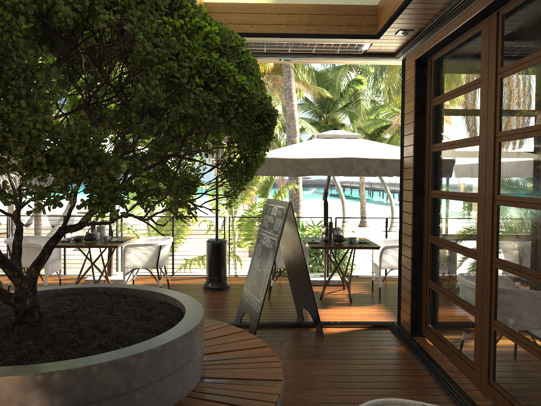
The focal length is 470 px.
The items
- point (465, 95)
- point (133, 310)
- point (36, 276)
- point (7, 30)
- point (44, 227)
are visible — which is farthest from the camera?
point (44, 227)

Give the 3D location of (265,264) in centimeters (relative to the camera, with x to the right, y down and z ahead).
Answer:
(-5, 72, 485)

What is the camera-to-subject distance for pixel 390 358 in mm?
4272

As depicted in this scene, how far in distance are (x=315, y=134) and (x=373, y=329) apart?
2499cm

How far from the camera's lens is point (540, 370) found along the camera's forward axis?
2.84 m

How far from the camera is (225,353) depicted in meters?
2.97

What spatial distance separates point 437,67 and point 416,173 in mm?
1045

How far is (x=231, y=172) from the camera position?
7.02ft

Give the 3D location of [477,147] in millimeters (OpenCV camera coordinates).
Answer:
(1628, -367, 3678)

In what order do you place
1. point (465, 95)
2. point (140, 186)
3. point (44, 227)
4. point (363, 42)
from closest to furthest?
point (140, 186) → point (465, 95) → point (363, 42) → point (44, 227)

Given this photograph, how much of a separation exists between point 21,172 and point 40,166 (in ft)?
0.20

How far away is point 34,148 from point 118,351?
3.58 feet

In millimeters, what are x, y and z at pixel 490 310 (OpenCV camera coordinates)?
(1605, 848, 3426)

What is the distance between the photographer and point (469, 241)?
12.5 ft

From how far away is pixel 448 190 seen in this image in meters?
4.23

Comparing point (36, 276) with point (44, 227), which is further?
point (44, 227)

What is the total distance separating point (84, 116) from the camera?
4.77 feet

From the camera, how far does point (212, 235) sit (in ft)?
97.5

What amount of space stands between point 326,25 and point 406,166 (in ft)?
5.52

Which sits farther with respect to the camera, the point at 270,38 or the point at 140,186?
the point at 270,38

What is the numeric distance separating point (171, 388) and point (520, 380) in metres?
2.27

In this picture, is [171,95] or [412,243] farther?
[412,243]

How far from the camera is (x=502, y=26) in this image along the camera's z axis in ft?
10.9
